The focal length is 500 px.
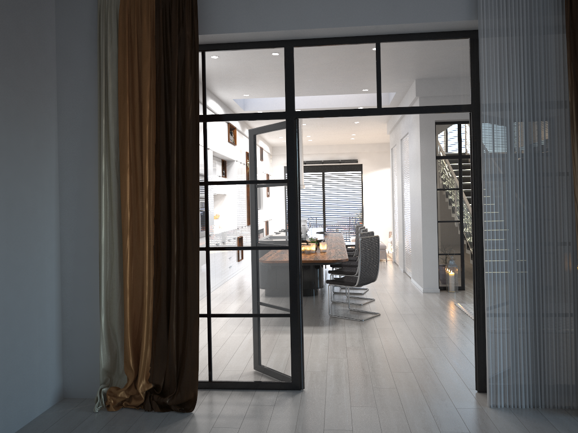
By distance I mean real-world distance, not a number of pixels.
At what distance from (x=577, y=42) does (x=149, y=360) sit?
3.67 meters

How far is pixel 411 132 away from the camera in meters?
8.67

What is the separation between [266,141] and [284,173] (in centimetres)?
28

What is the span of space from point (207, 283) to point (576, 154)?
2772mm

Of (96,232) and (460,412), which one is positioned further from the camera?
(96,232)

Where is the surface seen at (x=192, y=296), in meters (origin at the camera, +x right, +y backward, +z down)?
(-0.67, -3.50, 0.65)

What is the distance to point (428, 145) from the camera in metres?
7.85

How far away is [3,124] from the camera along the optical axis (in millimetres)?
3181

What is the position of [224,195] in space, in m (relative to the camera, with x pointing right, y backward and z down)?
(-0.50, -3.91, -0.06)

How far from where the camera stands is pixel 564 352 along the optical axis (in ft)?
11.2

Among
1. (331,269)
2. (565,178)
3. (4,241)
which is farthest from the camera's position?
(331,269)

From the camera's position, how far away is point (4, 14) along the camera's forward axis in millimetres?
3216

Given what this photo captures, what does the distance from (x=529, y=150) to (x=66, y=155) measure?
3.37 m

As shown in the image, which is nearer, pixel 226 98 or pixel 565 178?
pixel 565 178

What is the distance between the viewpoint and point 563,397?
134 inches

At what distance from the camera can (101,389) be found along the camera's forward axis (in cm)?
363

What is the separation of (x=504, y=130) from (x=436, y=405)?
1975 millimetres

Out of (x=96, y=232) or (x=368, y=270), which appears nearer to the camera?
(x=96, y=232)

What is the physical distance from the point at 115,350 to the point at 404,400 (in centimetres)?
215

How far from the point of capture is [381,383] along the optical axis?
13.0 feet

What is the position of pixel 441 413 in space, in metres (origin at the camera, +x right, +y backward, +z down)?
(1.03, -3.37, 1.42)

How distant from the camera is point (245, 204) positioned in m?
3.89

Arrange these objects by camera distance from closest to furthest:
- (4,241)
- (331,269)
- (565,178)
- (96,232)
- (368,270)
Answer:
(4,241) → (565,178) → (96,232) → (368,270) → (331,269)
